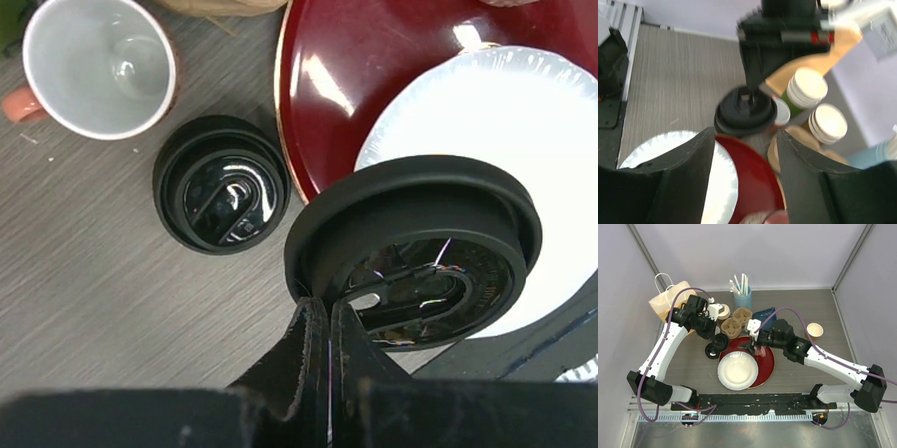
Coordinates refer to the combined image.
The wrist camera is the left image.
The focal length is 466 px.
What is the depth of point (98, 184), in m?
0.321
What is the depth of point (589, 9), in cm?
32.8
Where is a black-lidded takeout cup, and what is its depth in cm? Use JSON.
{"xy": [414, 252], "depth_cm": 14.3}
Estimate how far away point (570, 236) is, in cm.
35.2
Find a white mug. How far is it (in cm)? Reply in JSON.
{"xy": [102, 48], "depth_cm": 27.0}
